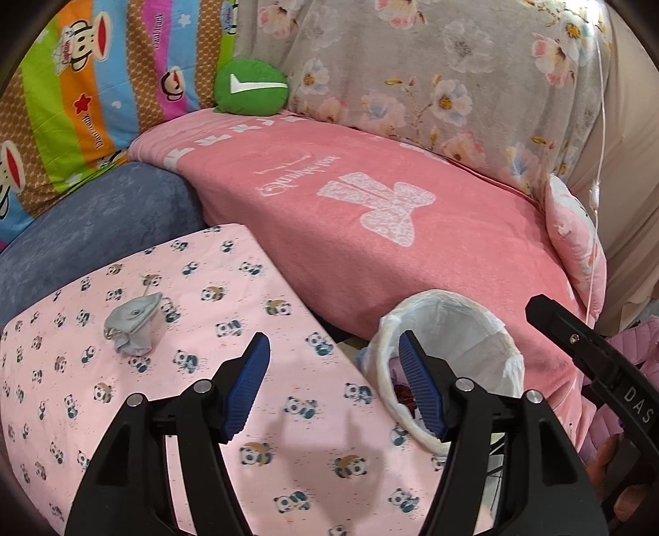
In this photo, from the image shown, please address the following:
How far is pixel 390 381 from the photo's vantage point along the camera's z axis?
0.271 metres

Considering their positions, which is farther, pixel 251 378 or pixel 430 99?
pixel 430 99

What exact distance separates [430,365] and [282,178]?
50.7 cm

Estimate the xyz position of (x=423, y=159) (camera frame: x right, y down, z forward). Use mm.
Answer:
(300, -375, 768)

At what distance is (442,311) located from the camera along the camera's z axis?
395 millimetres

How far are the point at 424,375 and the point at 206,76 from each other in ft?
4.054

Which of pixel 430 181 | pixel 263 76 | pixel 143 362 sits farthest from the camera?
pixel 263 76

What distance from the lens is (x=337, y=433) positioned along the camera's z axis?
23.7 centimetres

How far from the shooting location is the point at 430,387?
0.081 meters

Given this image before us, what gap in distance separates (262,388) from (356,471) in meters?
0.142

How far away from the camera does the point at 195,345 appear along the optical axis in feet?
0.912

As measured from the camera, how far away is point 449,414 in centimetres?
6.7

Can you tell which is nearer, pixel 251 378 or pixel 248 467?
pixel 251 378

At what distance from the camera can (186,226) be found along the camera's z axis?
0.651 meters

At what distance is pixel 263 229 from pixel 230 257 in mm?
129

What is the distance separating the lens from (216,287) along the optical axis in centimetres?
34.8

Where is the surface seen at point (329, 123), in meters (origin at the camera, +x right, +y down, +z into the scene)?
(-0.026, -0.623, 0.950)

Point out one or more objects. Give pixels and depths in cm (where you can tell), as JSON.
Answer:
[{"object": "white liner", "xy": [436, 295], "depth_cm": 37.0}, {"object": "pink panda-print cloth", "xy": [312, 445], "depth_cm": 22.3}, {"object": "green round cushion", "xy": [251, 86], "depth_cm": 84.7}, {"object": "blue armrest", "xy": [95, 231]}, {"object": "floral cover", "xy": [432, 74], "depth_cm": 63.8}, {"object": "thin cord", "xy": [602, 146]}]
